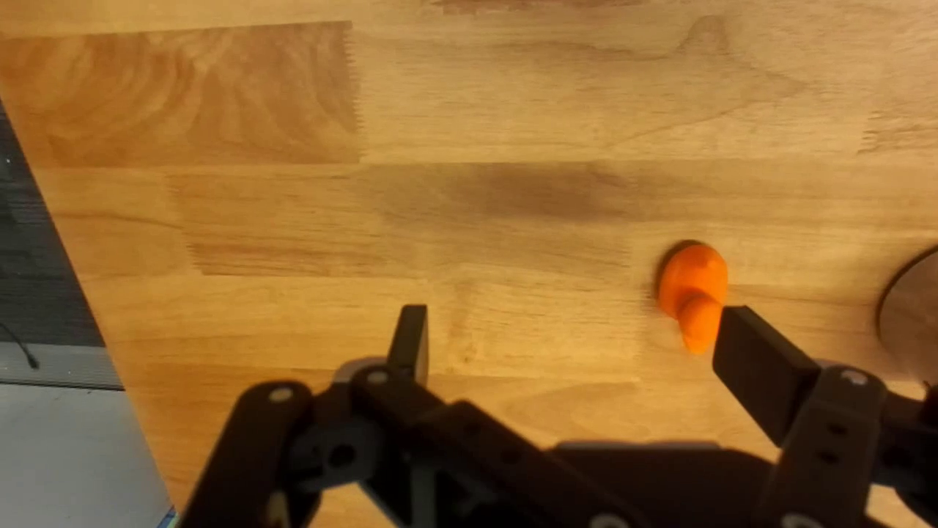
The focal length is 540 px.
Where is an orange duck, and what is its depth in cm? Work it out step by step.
Location: (693, 285)
Edge pixels: (680, 332), (702, 243)
Apparent size = √((702 - 680)² + (332 - 243)²) = 92 px
Physical size ≈ 5.2 cm
Depth = focal length · physical size / apparent size = 540 · 5.2 / 92 = 30.5 cm
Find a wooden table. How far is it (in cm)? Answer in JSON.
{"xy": [256, 221], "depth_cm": 34.5}
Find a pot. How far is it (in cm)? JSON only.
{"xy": [915, 323], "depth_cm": 28.0}
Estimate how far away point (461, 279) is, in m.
0.344
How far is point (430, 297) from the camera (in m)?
0.353
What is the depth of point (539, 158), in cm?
30.3
